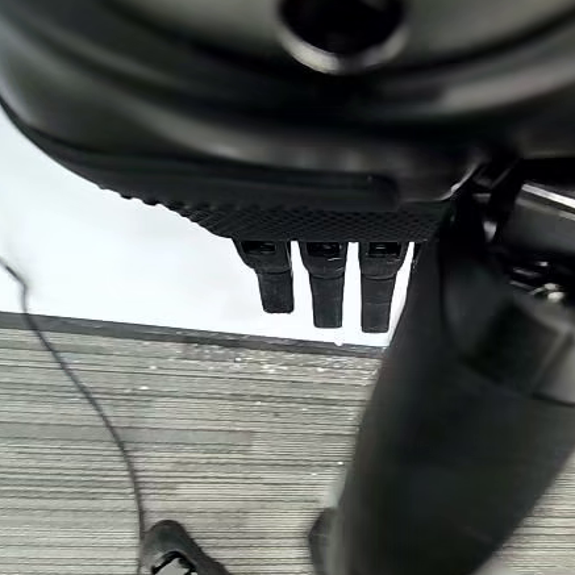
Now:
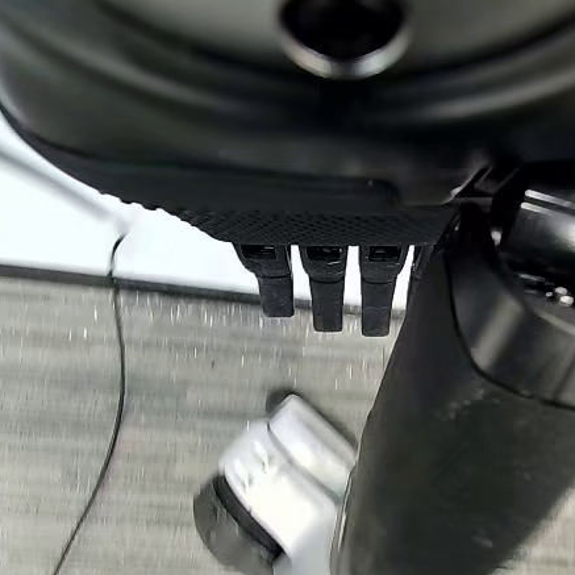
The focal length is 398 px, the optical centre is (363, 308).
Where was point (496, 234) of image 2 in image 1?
on the gripper
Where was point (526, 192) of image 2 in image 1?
on the gripper
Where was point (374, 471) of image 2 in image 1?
on the gripper
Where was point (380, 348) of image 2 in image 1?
hidden
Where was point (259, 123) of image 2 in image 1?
on the gripper
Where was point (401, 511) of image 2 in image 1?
on the gripper
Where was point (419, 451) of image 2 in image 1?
on the gripper
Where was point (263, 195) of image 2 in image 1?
on the gripper
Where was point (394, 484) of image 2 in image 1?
on the gripper
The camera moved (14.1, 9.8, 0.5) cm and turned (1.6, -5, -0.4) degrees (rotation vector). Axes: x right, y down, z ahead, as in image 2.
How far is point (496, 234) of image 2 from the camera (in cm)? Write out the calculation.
Same point in image 1: it moves with the camera, so can't triangulate
Depth ≈ 6.1 cm
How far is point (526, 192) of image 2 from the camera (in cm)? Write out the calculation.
Same point in image 1: it moves with the camera, so can't triangulate
Depth ≈ 5.7 cm
